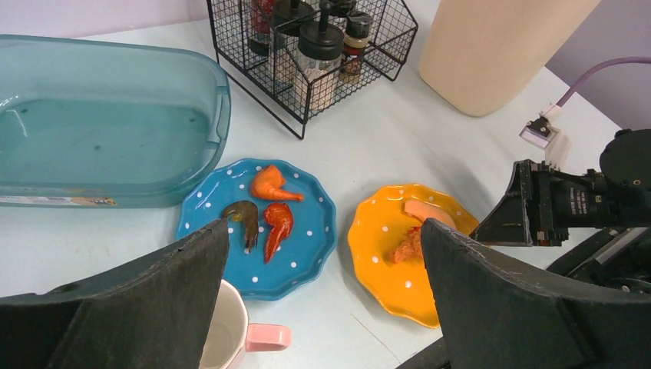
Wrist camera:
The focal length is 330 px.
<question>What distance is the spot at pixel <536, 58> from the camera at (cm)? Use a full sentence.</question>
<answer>The estimated depth of the spot at pixel <536, 58> from the camera is 51.5 cm.</answer>
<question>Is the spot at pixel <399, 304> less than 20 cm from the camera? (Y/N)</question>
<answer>N.</answer>
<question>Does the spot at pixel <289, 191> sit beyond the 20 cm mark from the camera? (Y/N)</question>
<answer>Y.</answer>
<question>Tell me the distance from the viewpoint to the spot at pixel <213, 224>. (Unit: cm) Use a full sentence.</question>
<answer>The estimated depth of the spot at pixel <213, 224> from the camera is 13.4 cm.</answer>
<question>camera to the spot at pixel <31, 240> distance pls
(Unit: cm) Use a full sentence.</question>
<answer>The camera is separated from the spot at pixel <31, 240> by 38.6 cm.</answer>
